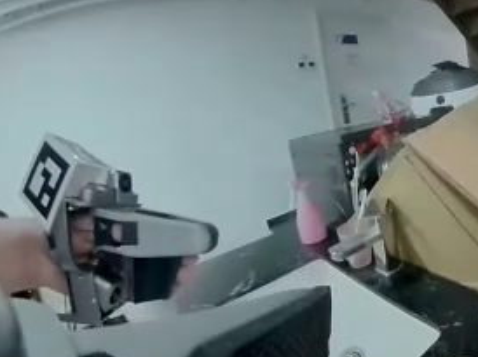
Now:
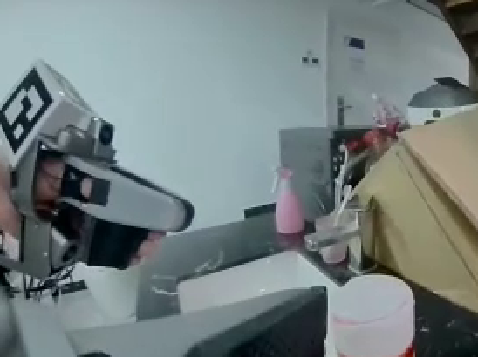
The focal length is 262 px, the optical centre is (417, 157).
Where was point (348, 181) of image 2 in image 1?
[362, 184]
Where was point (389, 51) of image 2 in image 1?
[384, 39]
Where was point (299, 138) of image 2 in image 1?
[308, 146]
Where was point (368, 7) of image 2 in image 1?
[356, 1]
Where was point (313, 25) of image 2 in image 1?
[303, 29]
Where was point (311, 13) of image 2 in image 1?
[299, 17]
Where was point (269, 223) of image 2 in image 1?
[293, 236]
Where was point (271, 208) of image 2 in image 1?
[292, 216]
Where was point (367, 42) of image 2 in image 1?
[360, 36]
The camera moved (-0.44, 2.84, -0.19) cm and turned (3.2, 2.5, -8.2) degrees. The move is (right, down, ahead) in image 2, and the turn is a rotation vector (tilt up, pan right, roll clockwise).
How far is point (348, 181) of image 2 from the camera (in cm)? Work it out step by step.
Match in image 1: (362, 184)
Lens distortion: small
Corrected for the turn = (362, 184) rotated by (-3.2, -2.5, 8.2) degrees = (345, 190)
Disparity in y = 190 − 181 = 9 px, too small to triangulate
Depth by eye ≈ 92.3 cm
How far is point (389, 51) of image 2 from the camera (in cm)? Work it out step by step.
Match in image 1: (384, 39)
Lens distortion: too large to triangulate
Depth by eye ≈ 327.1 cm
